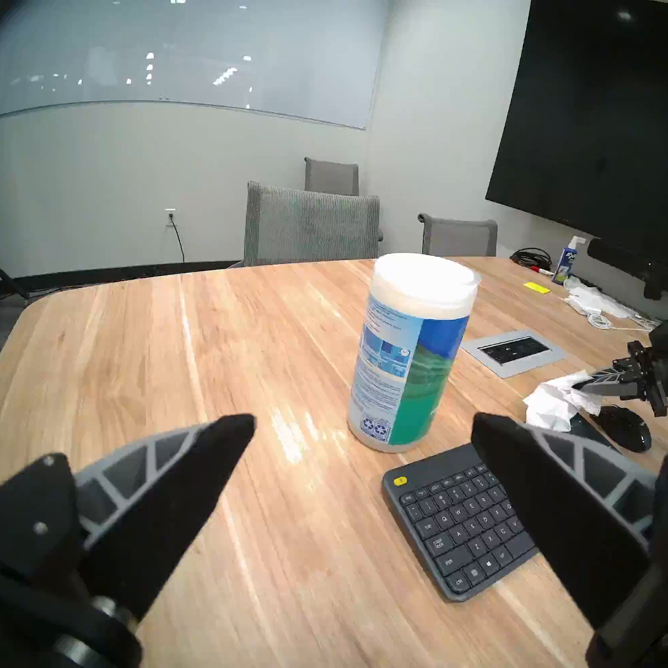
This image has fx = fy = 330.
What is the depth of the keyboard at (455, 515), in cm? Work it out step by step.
Real span ≈ 13.6 cm
Opposite edges: (424, 459), (493, 583)
Apparent span = √((493 − 424)² + (583 − 459)²) = 142 px
Distance = focal length × real span / apparent span = 330 × 13.6 / 142 = 31.6 cm
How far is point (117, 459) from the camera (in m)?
0.06
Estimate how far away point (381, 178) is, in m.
2.44
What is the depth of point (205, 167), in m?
2.09
